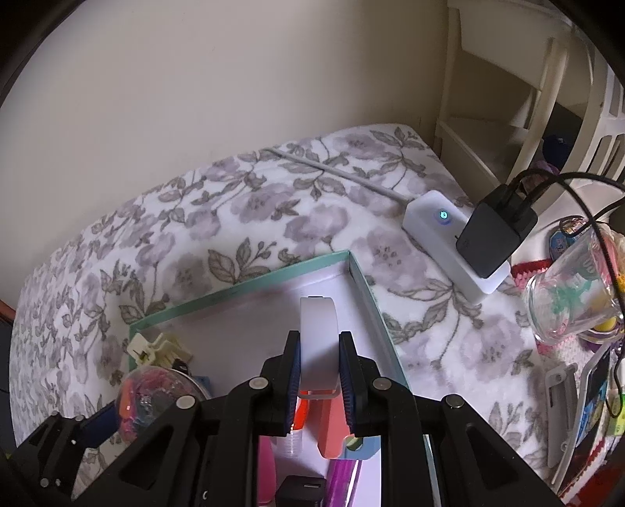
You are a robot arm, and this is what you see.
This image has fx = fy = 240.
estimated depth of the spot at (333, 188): 26.7 centimetres
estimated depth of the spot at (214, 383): 18.1 centimetres
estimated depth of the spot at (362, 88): 28.8 centimetres
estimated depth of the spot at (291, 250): 23.6 centimetres
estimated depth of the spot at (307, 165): 29.6 centimetres
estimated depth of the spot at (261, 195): 27.2 centimetres
